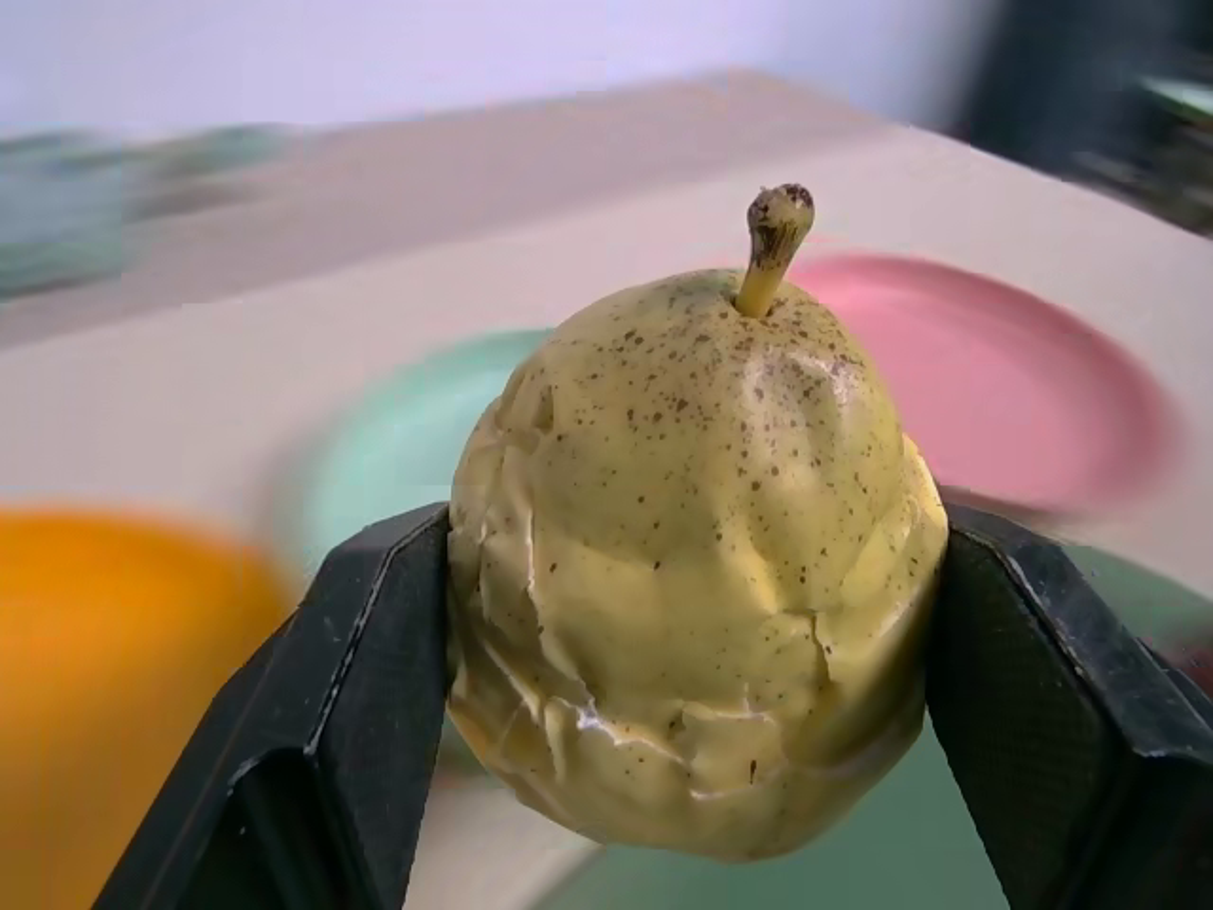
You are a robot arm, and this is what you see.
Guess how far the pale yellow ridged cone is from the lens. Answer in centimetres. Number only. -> 7.3
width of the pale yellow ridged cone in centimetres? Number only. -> 6.0
